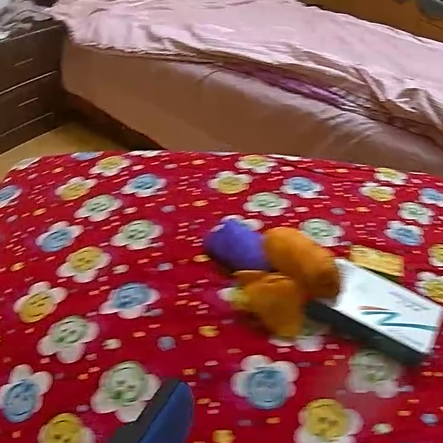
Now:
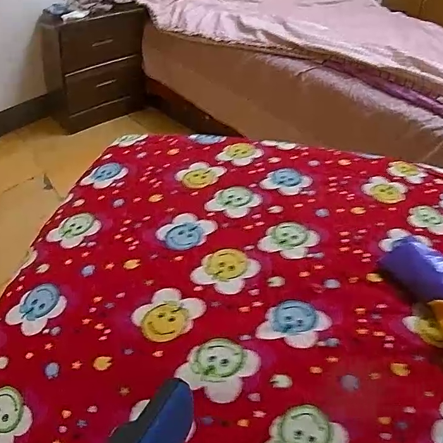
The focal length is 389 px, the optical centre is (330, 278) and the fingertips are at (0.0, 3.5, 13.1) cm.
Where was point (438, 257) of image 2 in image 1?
[251, 234]
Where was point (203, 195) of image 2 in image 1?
[75, 205]
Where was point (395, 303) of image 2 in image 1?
[215, 277]
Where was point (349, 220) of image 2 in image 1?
[191, 212]
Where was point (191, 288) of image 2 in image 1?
[57, 280]
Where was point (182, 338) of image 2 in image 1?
[47, 318]
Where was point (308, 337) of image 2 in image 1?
[137, 310]
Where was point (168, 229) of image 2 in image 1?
[45, 236]
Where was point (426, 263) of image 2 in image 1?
[237, 241]
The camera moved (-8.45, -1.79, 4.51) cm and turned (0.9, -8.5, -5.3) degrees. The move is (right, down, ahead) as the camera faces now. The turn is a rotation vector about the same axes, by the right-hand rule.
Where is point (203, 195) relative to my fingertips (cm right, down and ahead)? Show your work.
Same point in image 1: (75, 205)
Lens distortion: too large to triangulate
Estimated depth ≈ 28.9 cm
Right of the camera ≈ -10.0 cm
Down from the camera ≈ -6.5 cm
Offset = (right, down, depth) − fingertips = (-10.0, -6.5, 28.9) − (0.0, 3.5, 13.1) = (-10.0, -10.0, 15.8) cm
Would closing now pinch that exact spot? no
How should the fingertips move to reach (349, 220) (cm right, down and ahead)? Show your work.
Same point in image 1: (191, 212)
Lens distortion: too large to triangulate
Estimated depth ≈ 29.8 cm
Right of the camera = (x − centre x) × depth / focal length = (349 − 330) × 29.8 / 389 = 1.5 cm
Down from the camera = (y − centre y) × depth / focal length = (220 − 278) × 29.8 / 389 = -4.4 cm
Offset = (right, down, depth) − fingertips = (1.5, -4.4, 29.8) − (0.0, 3.5, 13.1) = (1.5, -7.9, 16.7) cm
Would closing now pinch that exact spot? no
